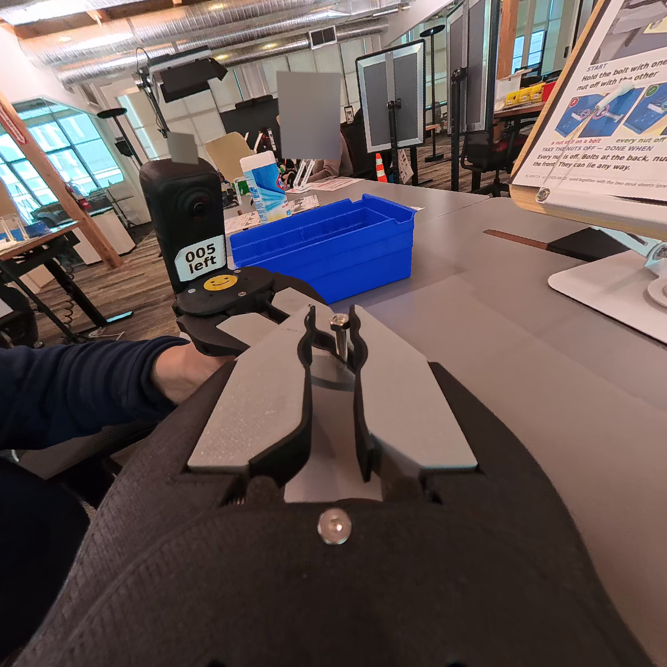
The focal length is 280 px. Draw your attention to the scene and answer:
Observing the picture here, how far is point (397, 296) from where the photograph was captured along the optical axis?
1.362 feet

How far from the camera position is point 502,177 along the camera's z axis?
10.377ft

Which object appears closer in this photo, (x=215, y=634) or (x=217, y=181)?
(x=215, y=634)

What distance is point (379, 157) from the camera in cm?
321.0

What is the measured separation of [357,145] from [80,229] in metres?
4.52

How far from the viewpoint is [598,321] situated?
28.7 centimetres

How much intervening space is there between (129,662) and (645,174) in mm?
359

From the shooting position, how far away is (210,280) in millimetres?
222

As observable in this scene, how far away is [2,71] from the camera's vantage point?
146.43 inches

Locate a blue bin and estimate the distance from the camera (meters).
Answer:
(324, 260), 0.391 meters

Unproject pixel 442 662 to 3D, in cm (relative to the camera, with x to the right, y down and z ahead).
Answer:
(1.4, 4.3, 3.7)

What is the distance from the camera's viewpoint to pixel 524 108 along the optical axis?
7.559ft

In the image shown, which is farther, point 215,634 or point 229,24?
point 229,24

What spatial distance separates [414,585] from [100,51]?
7.17 meters

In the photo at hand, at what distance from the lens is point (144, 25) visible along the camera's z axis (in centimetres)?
428.7

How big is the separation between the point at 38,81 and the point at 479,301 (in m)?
6.92

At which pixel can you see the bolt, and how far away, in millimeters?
[341,343], 147 millimeters

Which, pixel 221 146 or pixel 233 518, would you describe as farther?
pixel 221 146

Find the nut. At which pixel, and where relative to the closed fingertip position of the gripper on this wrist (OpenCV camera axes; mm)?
(339, 320), offset (4, 8, -9)

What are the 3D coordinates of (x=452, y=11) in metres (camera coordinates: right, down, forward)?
(0.356, -0.962, 0.836)
